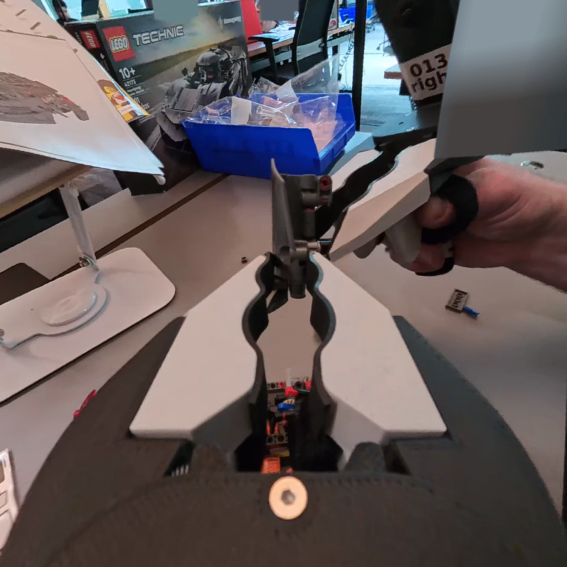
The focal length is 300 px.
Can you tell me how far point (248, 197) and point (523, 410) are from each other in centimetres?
49.0

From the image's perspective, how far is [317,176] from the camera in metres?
0.14

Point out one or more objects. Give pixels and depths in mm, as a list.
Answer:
- small grey Technic sub-assembly (297, 231): 146 mm
- bench (438, 337): 304 mm

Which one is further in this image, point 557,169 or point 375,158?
point 557,169

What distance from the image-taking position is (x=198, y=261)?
0.44 meters

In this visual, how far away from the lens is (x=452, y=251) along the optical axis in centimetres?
24.2

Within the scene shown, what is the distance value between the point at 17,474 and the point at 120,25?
59.2 cm

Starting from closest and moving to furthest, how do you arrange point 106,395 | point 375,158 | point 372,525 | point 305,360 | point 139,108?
point 372,525, point 106,395, point 375,158, point 305,360, point 139,108

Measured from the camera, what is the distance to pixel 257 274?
0.12 metres

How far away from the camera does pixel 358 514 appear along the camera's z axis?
1.83 inches

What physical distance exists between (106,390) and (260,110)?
22.44 inches

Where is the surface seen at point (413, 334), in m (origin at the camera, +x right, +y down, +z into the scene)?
(0.037, 0.015, 0.086)

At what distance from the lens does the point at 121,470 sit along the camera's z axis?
0.186 ft

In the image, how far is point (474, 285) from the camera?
34.8cm

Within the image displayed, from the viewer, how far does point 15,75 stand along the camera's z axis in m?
0.31

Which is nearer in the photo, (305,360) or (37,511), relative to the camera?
(37,511)

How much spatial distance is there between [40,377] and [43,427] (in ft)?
0.20

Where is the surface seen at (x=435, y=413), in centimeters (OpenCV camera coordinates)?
(3.3, 2.8, 6.5)
